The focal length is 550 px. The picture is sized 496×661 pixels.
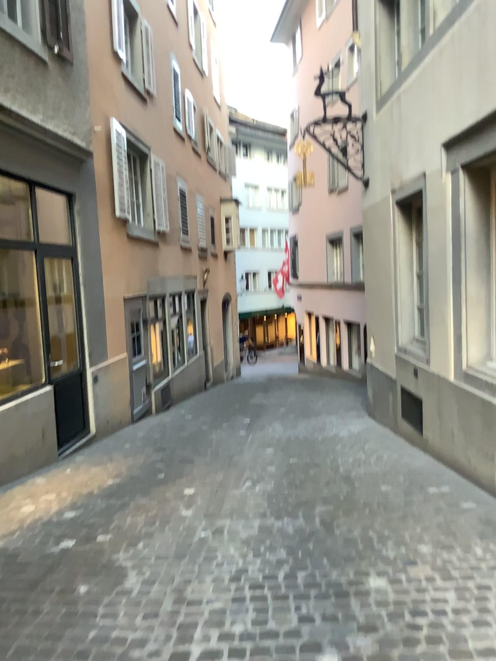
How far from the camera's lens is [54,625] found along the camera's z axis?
2.62 metres

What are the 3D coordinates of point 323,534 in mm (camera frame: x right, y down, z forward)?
(482, 1341, 3480)

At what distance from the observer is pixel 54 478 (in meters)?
4.71

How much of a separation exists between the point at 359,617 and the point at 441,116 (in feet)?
13.0

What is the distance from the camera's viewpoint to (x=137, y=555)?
333 centimetres

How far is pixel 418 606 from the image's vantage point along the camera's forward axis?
2590 millimetres

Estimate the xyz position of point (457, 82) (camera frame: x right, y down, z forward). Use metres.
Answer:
(1.68, -1.93, 4.39)

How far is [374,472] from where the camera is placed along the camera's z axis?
4.50 metres

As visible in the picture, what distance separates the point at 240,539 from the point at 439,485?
5.27 feet

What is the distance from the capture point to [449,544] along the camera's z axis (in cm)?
322

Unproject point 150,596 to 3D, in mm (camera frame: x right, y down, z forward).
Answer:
(-499, 1406, 2822)

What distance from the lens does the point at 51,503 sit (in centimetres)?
422

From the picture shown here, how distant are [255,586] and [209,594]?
0.24 m

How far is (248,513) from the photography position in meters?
3.90

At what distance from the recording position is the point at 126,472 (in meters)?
4.82
